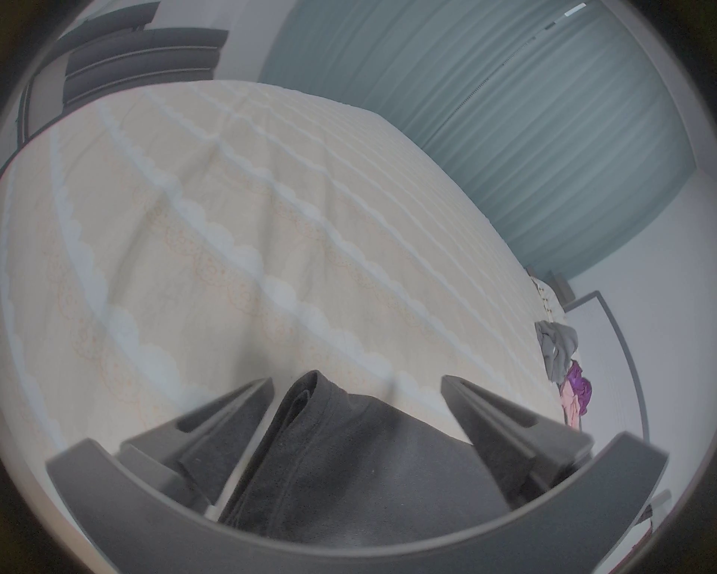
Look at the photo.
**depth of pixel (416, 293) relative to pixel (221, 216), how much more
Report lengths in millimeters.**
81 millimeters

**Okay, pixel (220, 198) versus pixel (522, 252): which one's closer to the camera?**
pixel (220, 198)

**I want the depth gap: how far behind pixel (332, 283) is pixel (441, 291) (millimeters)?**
85 millimeters

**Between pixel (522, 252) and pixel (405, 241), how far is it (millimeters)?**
1693 millimeters

